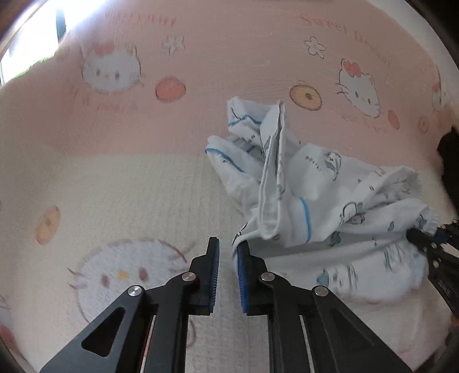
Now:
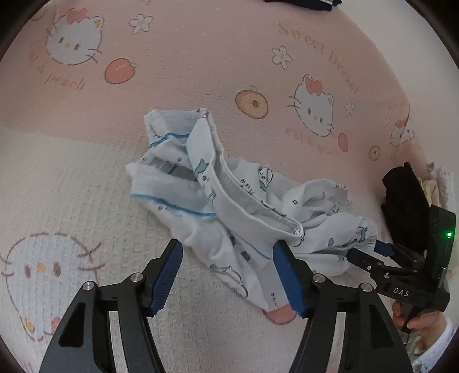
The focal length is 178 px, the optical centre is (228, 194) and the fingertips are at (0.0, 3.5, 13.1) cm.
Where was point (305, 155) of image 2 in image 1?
[365, 138]
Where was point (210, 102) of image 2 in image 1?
[268, 101]
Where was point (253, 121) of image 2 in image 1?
[312, 113]
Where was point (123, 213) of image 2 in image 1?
[216, 211]
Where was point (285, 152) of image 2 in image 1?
[347, 137]
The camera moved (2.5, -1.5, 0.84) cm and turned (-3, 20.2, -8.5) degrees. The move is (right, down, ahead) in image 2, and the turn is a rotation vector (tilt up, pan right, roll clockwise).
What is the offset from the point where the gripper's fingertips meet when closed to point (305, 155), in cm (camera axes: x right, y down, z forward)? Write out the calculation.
Same point in image 1: (365, 138)
Lens distortion: too large to triangulate
Depth by eye ≈ 30.6 cm
Right of the camera ≈ 14.4 cm
Down from the camera ≈ -7.3 cm
From the fingertips = (right, down, depth) - fingertips = (14.4, -7.3, 30.6) - (0.0, 3.5, 13.1) = (14.4, -10.8, 17.5) cm
Between the fingers? no
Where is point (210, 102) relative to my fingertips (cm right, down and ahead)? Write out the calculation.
Same point in image 1: (268, 101)
Lens distortion: too large to triangulate
Depth by eye ≈ 26.1 cm
Right of the camera ≈ -3.0 cm
Down from the camera ≈ -15.1 cm
From the fingertips = (right, down, depth) - fingertips = (-3.0, -15.1, 26.1) - (0.0, 3.5, 13.1) = (-3.0, -18.6, 13.0) cm
Between the fingers? no
